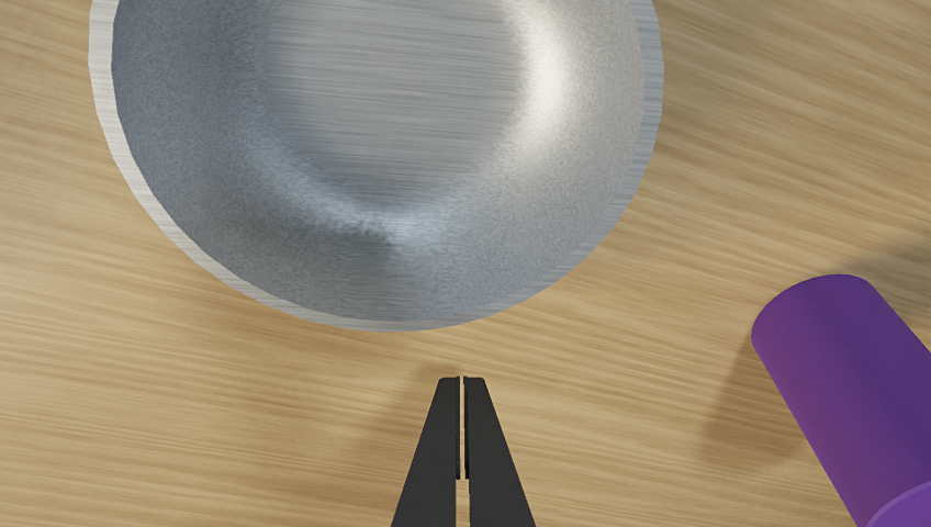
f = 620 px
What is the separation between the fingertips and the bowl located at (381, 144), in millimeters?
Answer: 56
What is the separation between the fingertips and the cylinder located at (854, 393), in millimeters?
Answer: 84
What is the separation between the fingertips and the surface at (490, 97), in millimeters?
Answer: 63
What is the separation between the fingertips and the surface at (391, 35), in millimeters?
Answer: 75
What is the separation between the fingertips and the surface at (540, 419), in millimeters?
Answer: 56
